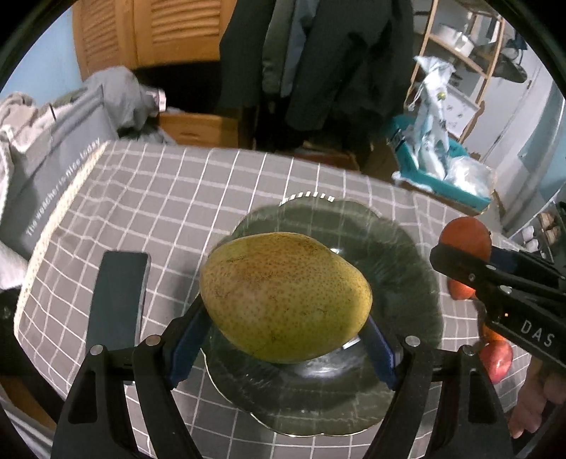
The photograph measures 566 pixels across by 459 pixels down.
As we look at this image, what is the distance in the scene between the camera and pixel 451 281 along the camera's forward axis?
9.30 inches

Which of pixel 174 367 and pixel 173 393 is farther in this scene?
pixel 173 393

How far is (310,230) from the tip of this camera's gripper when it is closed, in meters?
0.130

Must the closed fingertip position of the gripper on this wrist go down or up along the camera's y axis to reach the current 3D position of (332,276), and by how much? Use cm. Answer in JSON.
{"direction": "up", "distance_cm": 2.0}

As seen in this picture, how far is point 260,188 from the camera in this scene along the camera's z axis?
286 mm

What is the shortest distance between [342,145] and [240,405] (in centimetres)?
84.7

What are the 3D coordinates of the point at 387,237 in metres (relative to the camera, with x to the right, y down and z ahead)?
(0.121, -0.001, 0.228)

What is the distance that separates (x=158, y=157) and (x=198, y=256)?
180 mm

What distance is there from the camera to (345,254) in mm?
256

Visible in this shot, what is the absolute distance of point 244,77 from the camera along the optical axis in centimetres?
40.5

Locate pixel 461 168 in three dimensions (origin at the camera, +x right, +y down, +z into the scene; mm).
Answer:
(512, -197, 434)

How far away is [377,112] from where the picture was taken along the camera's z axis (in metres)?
0.454

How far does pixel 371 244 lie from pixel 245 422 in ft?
0.777

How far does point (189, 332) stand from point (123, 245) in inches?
9.00

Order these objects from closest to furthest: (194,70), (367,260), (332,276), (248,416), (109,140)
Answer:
(332,276)
(248,416)
(367,260)
(109,140)
(194,70)

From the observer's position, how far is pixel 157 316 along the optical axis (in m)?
0.200

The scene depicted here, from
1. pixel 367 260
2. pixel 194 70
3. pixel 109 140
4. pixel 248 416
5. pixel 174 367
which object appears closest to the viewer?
pixel 174 367

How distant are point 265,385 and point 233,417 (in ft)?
0.161

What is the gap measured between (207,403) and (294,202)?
0.764ft

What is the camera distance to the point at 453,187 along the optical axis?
0.407 m

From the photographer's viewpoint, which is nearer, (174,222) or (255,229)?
(255,229)

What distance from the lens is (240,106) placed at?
1.514ft

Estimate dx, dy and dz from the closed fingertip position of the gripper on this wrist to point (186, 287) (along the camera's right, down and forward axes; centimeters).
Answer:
(-10.7, 2.1, 9.4)

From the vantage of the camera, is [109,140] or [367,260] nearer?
[367,260]

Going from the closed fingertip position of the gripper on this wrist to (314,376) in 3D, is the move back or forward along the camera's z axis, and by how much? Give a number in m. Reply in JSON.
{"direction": "forward", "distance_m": 0.058}

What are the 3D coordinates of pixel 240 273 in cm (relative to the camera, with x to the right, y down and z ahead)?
(-1.6, 1.4, 8.3)

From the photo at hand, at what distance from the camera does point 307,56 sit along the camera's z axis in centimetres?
32.2
